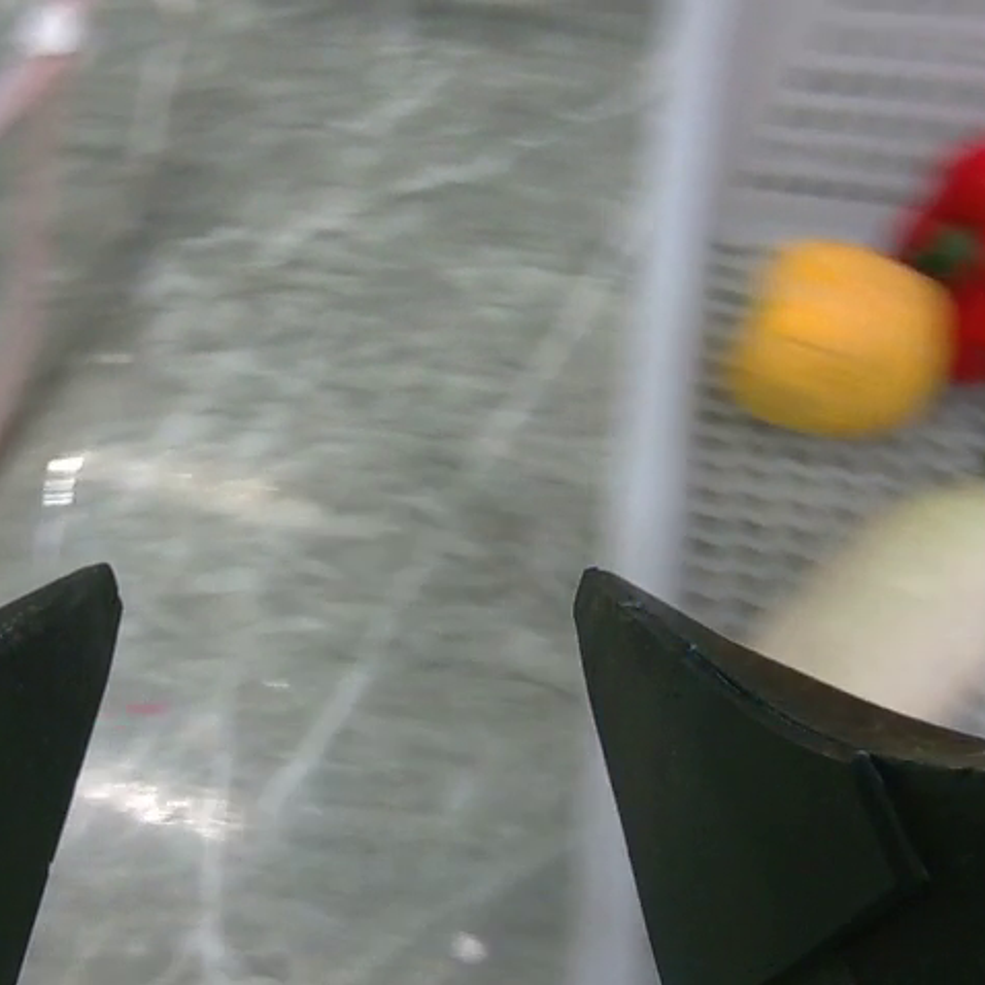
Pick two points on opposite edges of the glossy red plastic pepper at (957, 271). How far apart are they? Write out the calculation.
Actual span ≈ 7.0 cm
Edges: (957, 153), (957, 380)
Span in pixels = 380 − 153 = 227 px
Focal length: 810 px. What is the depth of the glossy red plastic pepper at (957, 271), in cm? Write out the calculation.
Distance = focal length × actual span / span in pixels = 810 × 7.0 / 227 = 25.0 cm
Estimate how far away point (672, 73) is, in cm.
20.5
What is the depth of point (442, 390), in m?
0.30
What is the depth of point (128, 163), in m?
0.32
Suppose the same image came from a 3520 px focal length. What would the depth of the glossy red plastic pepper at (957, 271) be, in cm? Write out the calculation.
Distance = focal length × actual span / span in pixels = 3520 × 7.0 / 227 = 108.5 cm
